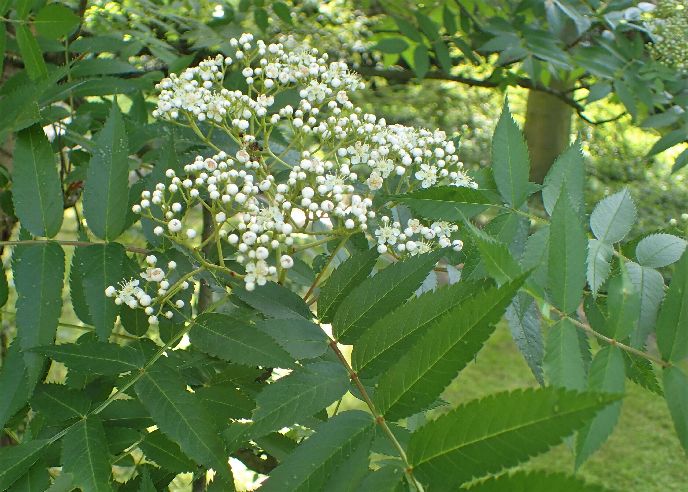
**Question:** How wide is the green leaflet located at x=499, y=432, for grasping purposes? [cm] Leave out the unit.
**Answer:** 1.7

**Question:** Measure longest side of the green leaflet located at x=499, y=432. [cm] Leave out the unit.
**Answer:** 5.3

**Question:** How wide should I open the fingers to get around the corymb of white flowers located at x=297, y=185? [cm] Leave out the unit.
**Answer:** 12.4

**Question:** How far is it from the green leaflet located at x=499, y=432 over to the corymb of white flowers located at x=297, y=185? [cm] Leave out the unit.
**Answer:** 11.2

